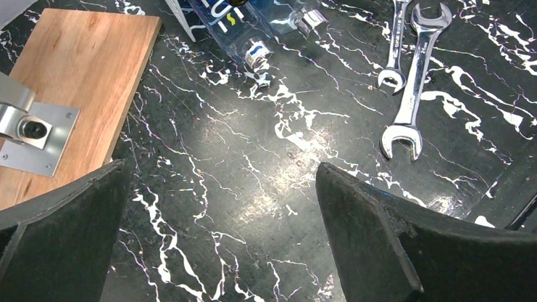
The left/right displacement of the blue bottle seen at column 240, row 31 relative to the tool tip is 18 mm right.
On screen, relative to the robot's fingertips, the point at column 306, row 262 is lower.
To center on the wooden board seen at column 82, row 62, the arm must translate left.
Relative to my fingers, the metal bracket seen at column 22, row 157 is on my left.
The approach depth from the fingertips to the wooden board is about 300 mm.
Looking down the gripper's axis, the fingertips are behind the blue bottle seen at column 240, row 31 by 247 mm.
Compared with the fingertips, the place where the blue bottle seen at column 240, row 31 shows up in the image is higher.
